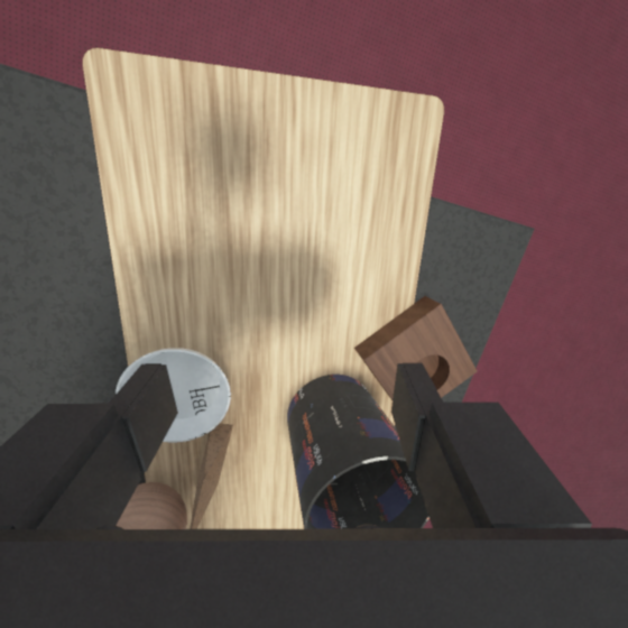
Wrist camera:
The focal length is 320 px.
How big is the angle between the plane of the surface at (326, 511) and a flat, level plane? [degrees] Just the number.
88
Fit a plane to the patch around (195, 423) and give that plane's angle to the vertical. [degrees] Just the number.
27
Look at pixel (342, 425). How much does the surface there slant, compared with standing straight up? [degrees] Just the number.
2
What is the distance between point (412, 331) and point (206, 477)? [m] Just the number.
0.166
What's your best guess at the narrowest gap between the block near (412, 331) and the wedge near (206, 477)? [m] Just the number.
0.110
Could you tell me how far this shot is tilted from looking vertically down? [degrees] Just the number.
22
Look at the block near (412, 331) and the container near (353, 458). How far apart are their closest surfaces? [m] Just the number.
0.011
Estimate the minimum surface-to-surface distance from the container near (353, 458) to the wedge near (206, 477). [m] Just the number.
0.041
